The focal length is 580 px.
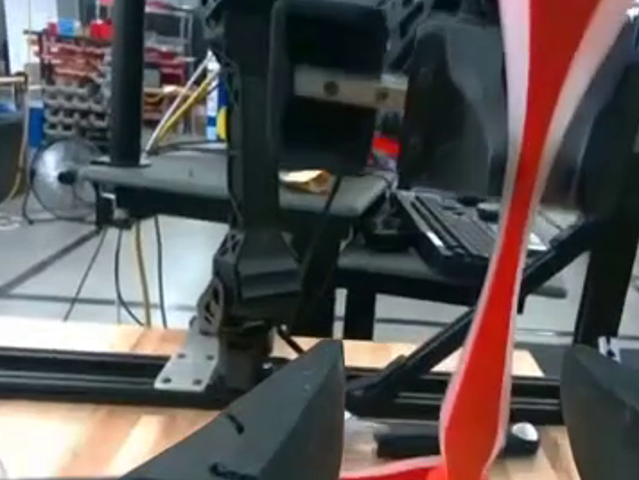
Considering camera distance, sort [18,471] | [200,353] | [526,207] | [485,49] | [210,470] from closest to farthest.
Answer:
1. [210,470]
2. [526,207]
3. [485,49]
4. [18,471]
5. [200,353]

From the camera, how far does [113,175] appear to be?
0.981 metres

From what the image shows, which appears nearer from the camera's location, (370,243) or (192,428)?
(192,428)

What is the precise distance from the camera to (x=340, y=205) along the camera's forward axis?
35.28 inches

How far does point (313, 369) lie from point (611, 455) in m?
0.047

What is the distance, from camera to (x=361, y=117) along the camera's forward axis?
229mm

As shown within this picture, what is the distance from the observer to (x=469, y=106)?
0.185 metres

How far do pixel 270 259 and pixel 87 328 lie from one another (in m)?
0.321

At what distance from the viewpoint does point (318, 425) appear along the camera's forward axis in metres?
0.081

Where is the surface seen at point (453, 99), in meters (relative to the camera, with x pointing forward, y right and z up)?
(0.194, 0.045, 0.047)

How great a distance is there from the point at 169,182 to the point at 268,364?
44.5 centimetres

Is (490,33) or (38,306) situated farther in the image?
(38,306)

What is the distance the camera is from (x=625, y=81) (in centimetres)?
17.6

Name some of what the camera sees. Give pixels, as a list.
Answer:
- brush (492, 306)

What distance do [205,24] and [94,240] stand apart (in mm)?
3390

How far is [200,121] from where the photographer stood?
1270mm

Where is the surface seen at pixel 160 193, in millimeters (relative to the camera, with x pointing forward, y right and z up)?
(955, -242, 71)

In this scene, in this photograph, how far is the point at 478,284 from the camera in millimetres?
832
